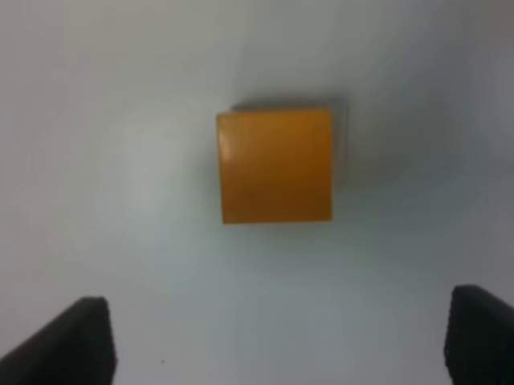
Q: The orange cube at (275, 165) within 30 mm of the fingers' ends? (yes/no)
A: no
